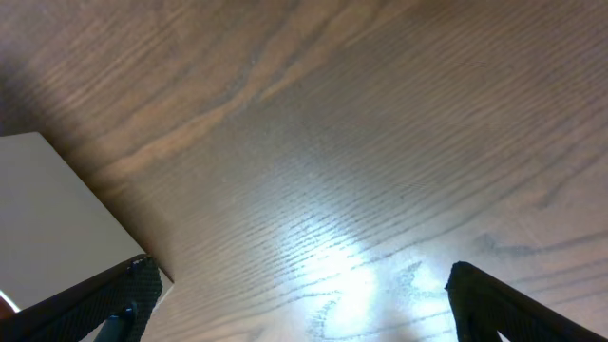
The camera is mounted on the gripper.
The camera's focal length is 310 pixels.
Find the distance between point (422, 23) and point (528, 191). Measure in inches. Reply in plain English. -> The actual distance between point (422, 23) and point (528, 191) is close to 5.9 in.
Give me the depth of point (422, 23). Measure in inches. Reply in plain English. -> Measured from the camera, point (422, 23) is 8.3 in away.
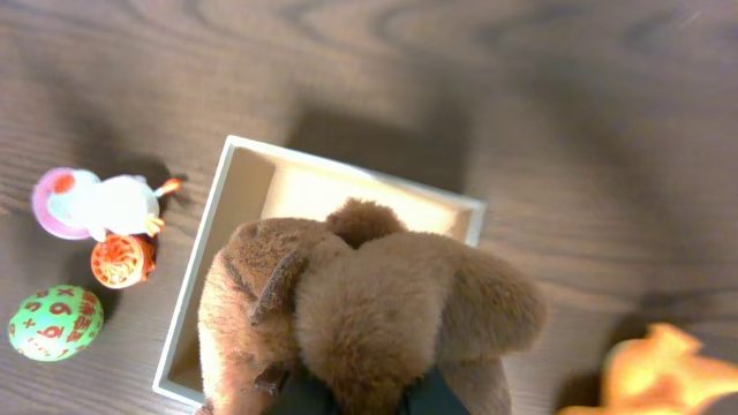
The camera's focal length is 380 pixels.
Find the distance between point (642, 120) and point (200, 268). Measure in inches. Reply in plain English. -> The actual distance between point (642, 120) and point (200, 268) is close to 15.8 in.
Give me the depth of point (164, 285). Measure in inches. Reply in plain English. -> Measured from the camera, point (164, 285) is 14.5 in away.
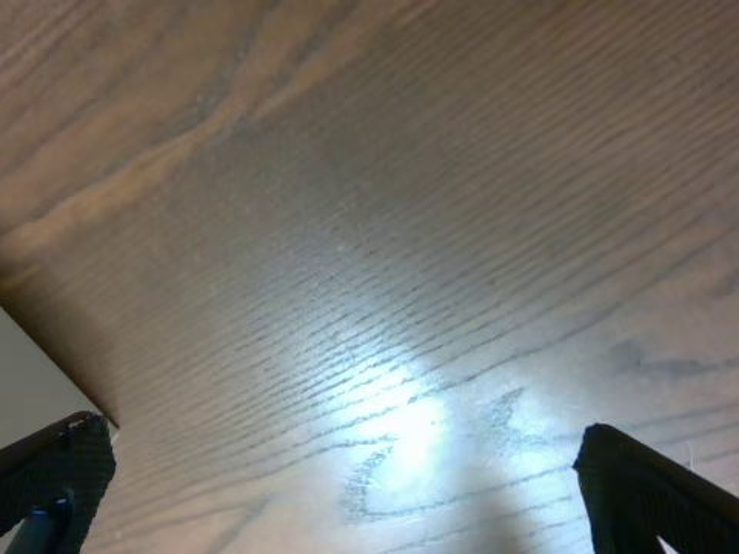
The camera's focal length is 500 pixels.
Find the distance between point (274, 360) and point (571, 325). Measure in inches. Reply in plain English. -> The actual distance between point (274, 360) and point (571, 325) is close to 5.9 in.
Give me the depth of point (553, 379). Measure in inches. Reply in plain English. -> Measured from the camera, point (553, 379) is 10.2 in away.
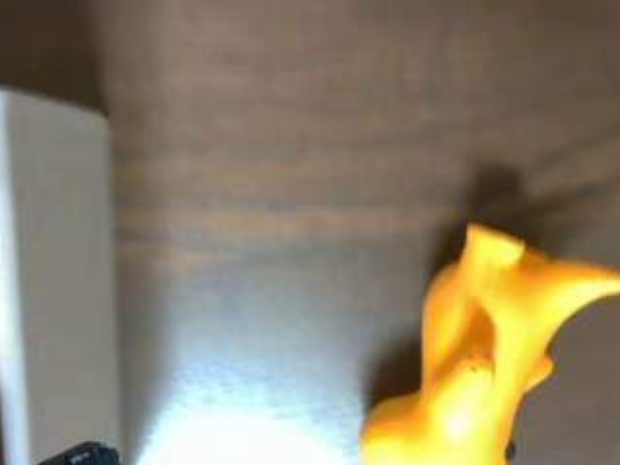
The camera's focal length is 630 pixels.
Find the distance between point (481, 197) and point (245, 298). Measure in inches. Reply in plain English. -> The actual distance between point (481, 197) and point (245, 298) is close to 5.0 in.
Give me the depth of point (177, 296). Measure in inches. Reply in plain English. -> Measured from the camera, point (177, 296) is 12.5 in away.
